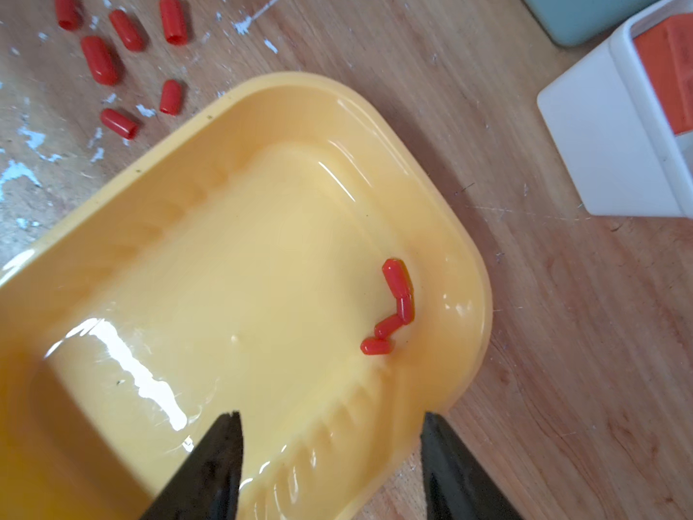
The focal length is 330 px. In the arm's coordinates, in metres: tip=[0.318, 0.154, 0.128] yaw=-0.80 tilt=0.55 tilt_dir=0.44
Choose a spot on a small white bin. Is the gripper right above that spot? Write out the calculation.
Small white bin: pixel (637, 170)
Going straight down, the gripper lands at: (306, 346)
Offset right in the picture: about 0.193 m
Offset up in the picture: about 0.103 m
Picture right, in the arm's axes = (cos(yaw), sin(yaw)) = (cos(-0.80), sin(-0.80)) = (0.697, -0.717)
Picture up, in the arm's axes = (-sin(yaw), cos(yaw)) = (0.717, 0.697)
Move = offset right * picture right + offset up * picture up = 0.193 * (0.697, -0.717) + 0.103 * (0.717, 0.697) = (0.208, -0.067) m
Goal = tip + move = (0.318, 0.154) + (0.208, -0.067) = (0.526, 0.087) m
Length of the move = sqrt(0.208^2 + (-0.067)^2) = 0.219 m
Lined up (within 0.02 m)? 0.219 >= 0.02, so no
